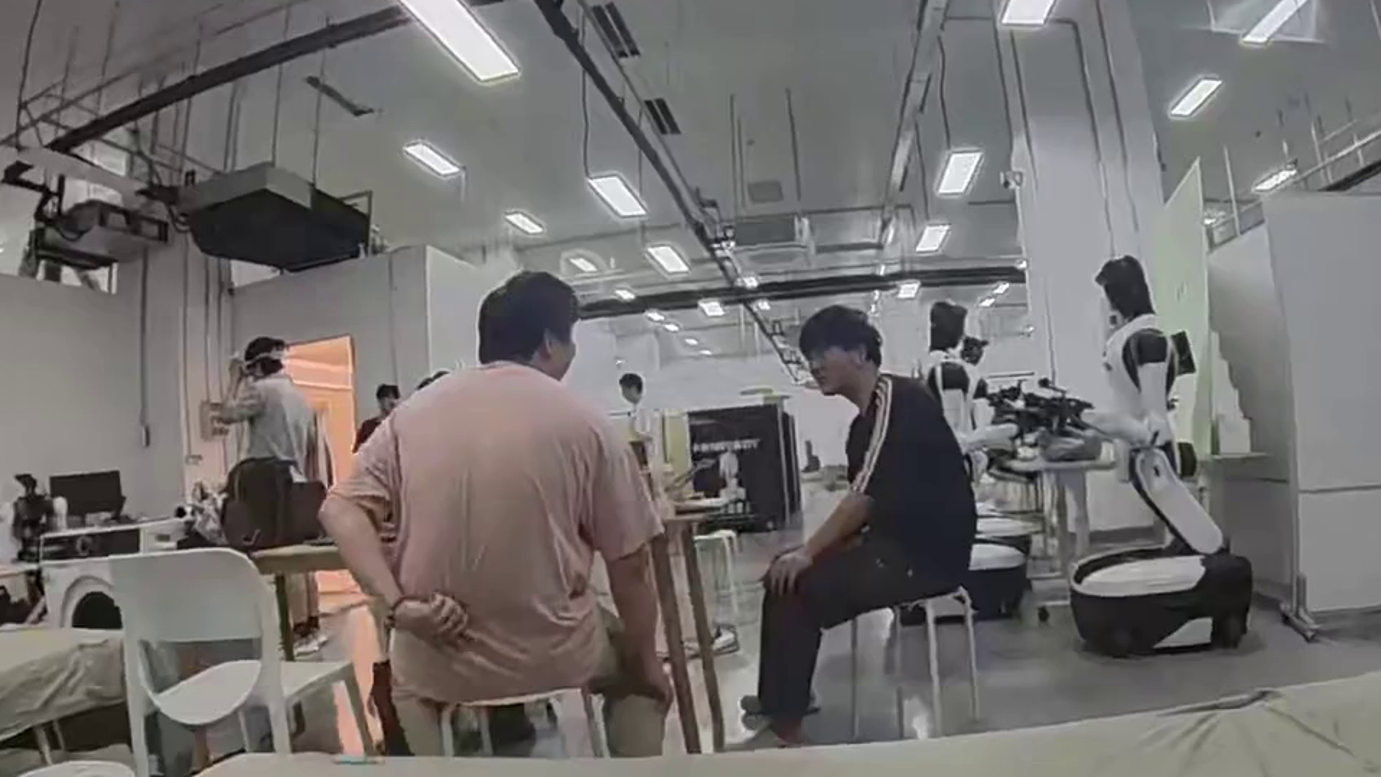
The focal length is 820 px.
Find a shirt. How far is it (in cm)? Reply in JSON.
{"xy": [498, 474], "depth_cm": 146.0}
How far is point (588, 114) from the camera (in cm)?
679.3
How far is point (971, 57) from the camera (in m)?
6.441
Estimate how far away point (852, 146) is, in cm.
815.4
